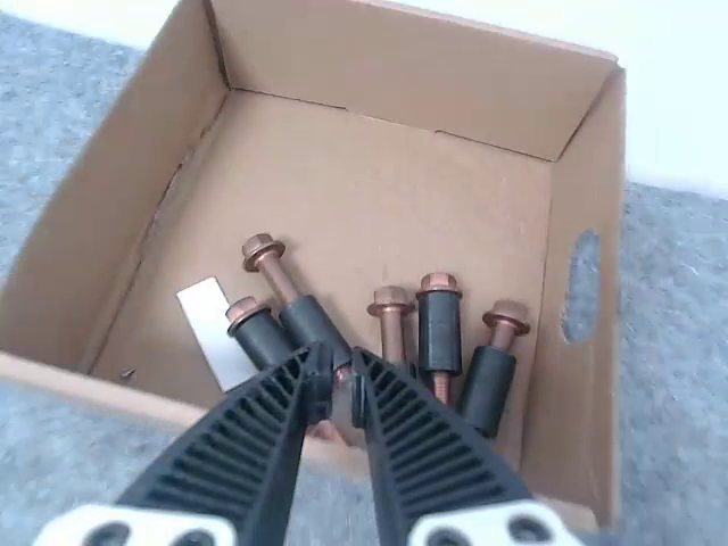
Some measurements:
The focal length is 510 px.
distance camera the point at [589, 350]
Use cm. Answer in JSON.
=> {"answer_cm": 18.5}
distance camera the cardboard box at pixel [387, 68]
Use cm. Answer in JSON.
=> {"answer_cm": 25.5}
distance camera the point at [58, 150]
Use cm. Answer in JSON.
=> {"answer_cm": 26.0}
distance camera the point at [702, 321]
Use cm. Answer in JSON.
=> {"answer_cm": 25.3}
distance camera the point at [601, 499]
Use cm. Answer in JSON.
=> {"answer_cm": 15.2}
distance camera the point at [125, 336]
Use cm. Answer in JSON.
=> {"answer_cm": 22.2}
